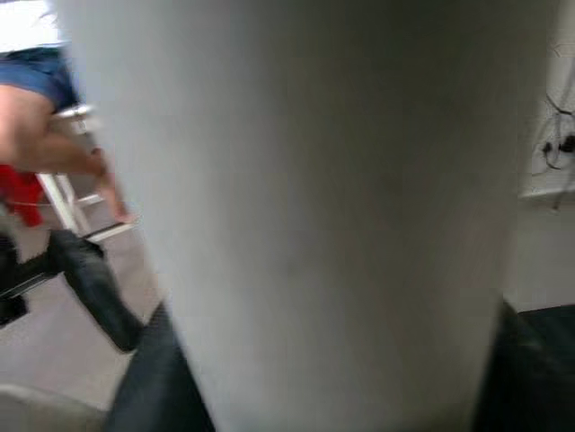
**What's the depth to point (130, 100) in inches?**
~1.7 in

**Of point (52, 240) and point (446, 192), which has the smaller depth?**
Point (446, 192)

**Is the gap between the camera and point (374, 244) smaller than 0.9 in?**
Nope

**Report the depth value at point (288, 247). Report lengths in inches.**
~1.9 in

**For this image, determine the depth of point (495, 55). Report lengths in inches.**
~1.6 in

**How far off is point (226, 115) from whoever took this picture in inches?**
~1.7 in

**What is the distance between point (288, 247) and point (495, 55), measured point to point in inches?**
~1.3 in

